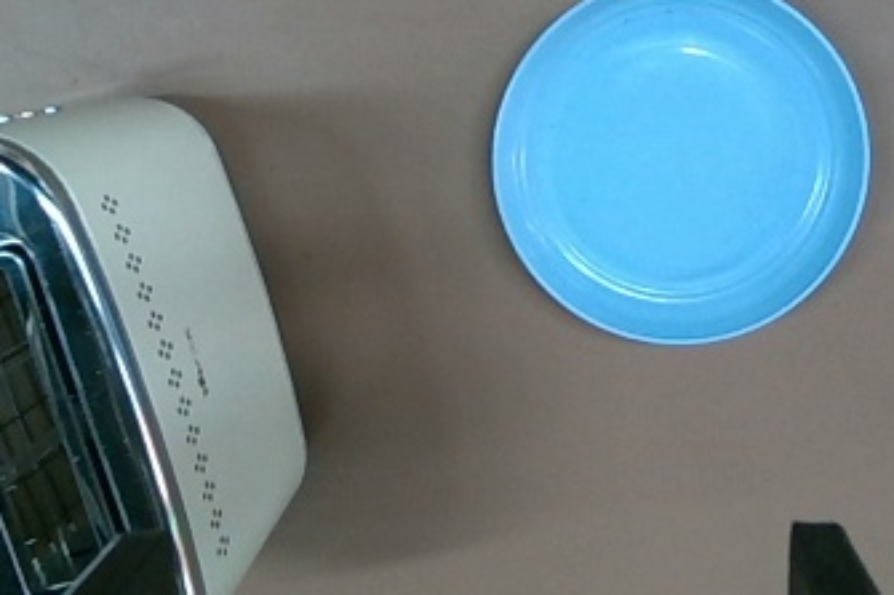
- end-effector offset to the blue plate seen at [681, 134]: Right 3.0 inches, up 1.6 inches and forward 15.7 inches
